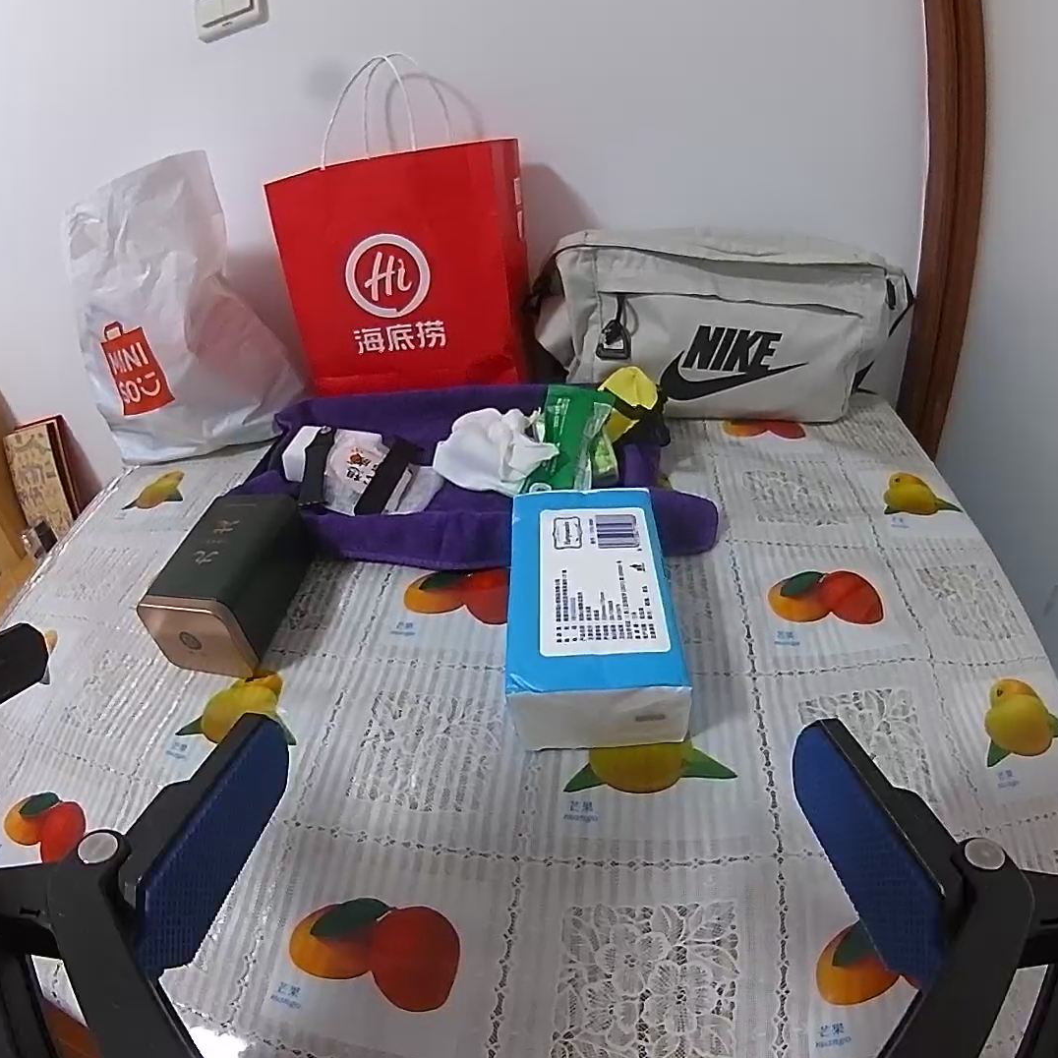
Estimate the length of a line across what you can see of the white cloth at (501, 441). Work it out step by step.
Real size ≈ 7.8 cm
Edges: (458, 485), (526, 417)
Apparent size = sqrt((526 - 458)^2 + (485 - 417)^2) = 96 px
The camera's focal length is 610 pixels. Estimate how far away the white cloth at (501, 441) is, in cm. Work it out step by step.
Distance = focal length * real size / apparent size = 610 * 7.8 / 96 = 49.6 cm
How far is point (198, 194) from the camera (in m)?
0.438
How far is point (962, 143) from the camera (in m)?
0.437
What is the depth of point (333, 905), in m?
0.245
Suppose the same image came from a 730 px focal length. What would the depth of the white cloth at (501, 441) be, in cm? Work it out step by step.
Distance = focal length * real size / apparent size = 730 * 7.8 / 96 = 59.3 cm
